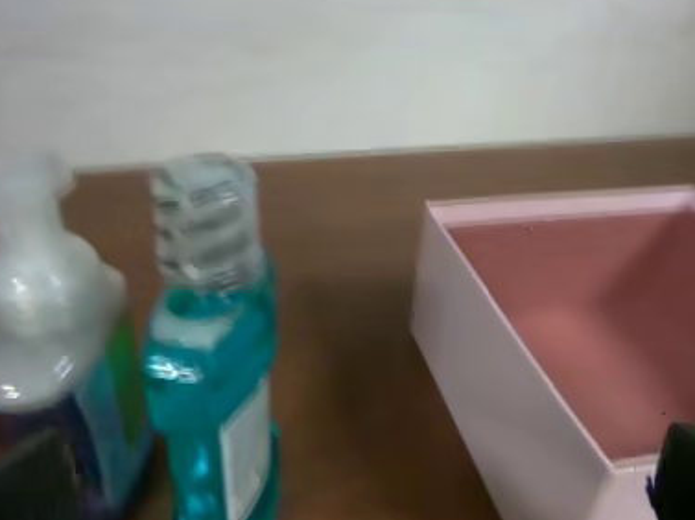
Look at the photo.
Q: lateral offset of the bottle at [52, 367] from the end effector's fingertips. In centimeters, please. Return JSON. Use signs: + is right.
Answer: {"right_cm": -11.0}
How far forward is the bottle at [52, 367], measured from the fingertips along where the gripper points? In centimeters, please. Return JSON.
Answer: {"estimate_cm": 9.6}
